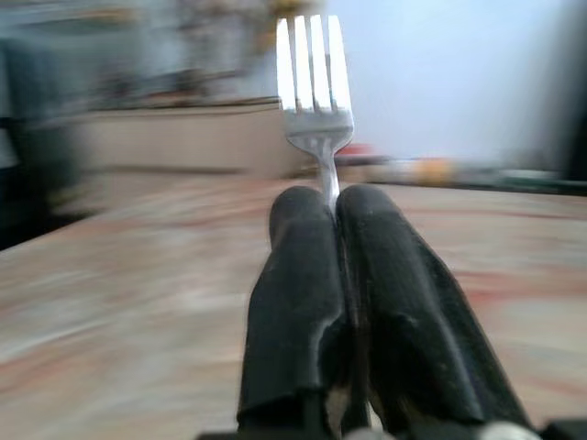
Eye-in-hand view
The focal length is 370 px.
- From where this photo was taken, how far away is the spot at (480, 415), in centimeters?
= 5.5
- Which one is less deep in the scene, the spot at (216, 275) or the spot at (224, 159)?
= spot at (216, 275)
- In this picture, how far from the camera is the spot at (165, 200), in centimeters?
= 79.0
- What distance separates the spot at (113, 327) from the camera, in centimeters?
= 30.7
